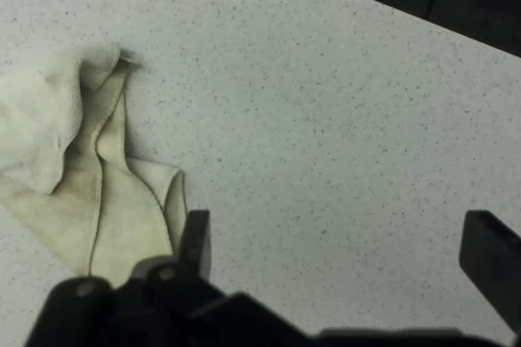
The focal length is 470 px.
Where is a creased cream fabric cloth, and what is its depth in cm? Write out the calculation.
Pixel: (33, 137)
Endpoints: (11, 73), (132, 266)
Size in the image = √((132 - 11)² + (266 - 73)²) = 228 px
Actual size ≈ 16.6 cm
Depth = focal length · actual size / size in the image = 470 · 16.6 / 228 = 34.2 cm
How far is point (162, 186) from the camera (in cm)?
34.7
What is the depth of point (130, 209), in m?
0.354
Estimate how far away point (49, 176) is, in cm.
34.0
